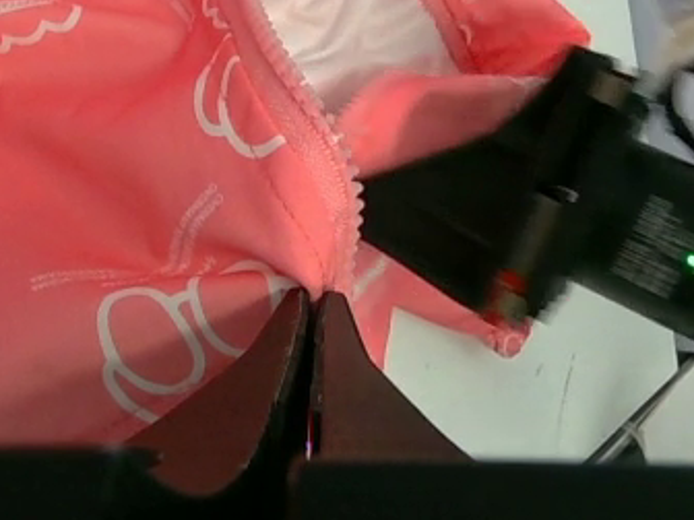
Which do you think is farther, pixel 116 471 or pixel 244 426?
pixel 244 426

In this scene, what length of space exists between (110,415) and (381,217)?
0.599 feet

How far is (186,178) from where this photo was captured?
164 mm

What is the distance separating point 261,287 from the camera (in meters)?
0.151

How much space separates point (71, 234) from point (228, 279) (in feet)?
0.137

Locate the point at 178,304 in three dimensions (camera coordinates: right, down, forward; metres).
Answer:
(-0.032, 0.008, 0.154)

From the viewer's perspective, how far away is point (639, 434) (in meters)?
0.714

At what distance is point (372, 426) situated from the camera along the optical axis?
0.085m

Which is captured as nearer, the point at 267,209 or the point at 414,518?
the point at 414,518

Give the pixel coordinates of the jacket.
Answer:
(3,120)

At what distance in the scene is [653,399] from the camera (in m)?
0.756

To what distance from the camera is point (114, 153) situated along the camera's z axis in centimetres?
17.5

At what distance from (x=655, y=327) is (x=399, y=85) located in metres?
0.521

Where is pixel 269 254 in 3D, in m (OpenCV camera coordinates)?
(-0.014, -0.001, 0.152)

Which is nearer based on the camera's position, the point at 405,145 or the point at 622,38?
the point at 405,145

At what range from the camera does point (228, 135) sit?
16.3 cm

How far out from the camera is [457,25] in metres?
0.398
